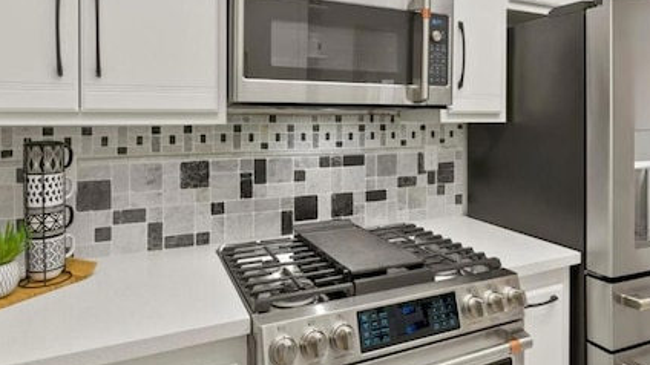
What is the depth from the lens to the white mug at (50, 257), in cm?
132.8
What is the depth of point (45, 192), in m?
1.344
